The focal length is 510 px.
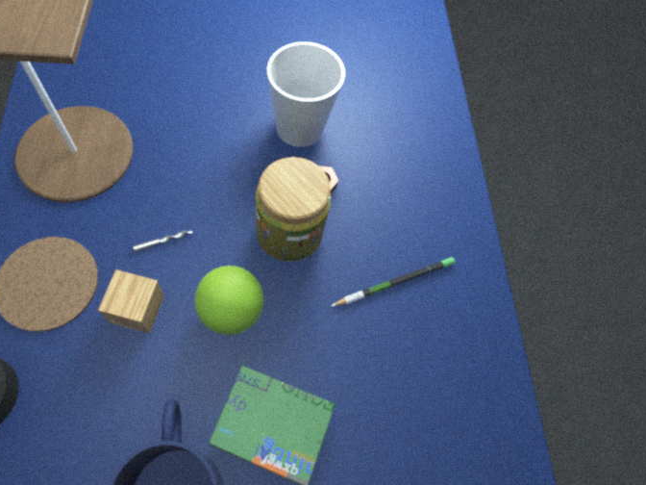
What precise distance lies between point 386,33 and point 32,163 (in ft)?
1.61

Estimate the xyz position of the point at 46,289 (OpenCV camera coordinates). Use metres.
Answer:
(-0.284, 0.048, 0.499)

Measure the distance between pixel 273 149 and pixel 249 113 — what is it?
0.06 m

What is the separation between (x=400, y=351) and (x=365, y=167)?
0.726 ft

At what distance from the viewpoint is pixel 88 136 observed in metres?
0.58

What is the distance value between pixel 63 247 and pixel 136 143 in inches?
6.00

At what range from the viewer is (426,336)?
0.53 meters

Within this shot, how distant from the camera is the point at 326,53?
0.56m

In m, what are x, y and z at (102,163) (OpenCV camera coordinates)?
(-0.254, -0.092, 0.565)

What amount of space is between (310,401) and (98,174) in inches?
13.55

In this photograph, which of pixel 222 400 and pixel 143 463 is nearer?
pixel 143 463

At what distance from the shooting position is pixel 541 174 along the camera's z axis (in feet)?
5.41

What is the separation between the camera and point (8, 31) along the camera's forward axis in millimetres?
321

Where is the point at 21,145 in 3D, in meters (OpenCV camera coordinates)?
(-0.351, -0.113, 0.563)

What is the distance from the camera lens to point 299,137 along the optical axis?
592 mm

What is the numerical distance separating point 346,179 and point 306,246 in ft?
0.41

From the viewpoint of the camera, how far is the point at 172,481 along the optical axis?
0.44m

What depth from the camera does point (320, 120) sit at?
57.1 cm

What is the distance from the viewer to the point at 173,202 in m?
0.56
